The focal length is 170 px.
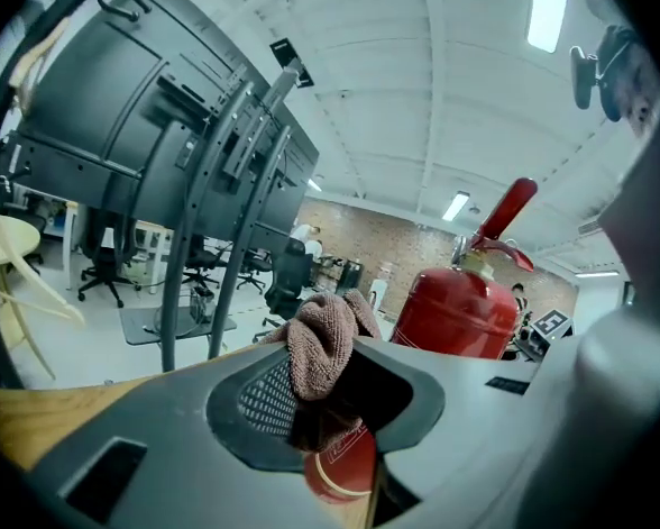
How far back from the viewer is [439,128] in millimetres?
1469

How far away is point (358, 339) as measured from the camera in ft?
0.309

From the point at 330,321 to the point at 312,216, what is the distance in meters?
4.877

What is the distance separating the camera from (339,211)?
176.49 inches

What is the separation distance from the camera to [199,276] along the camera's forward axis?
1.879 metres

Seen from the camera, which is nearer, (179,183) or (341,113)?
(179,183)

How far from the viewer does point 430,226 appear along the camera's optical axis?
3.661 m

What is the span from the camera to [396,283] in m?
3.858

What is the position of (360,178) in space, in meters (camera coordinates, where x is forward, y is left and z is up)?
(3.546, -0.723, 1.966)

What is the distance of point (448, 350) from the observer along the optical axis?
12.4cm

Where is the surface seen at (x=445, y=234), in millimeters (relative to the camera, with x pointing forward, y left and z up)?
(3569, -2739, 673)

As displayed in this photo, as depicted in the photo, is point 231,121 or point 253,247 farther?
point 253,247

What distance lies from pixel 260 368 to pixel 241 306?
2327 millimetres

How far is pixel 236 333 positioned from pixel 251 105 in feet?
5.873

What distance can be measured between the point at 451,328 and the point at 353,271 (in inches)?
151.67

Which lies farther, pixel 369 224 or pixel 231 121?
pixel 369 224

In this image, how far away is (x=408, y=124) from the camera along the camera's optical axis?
5.296 ft

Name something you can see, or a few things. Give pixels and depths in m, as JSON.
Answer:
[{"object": "extinguisher", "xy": [471, 309], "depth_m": 0.119}, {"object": "brown cloth", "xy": [324, 345], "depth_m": 0.090}]
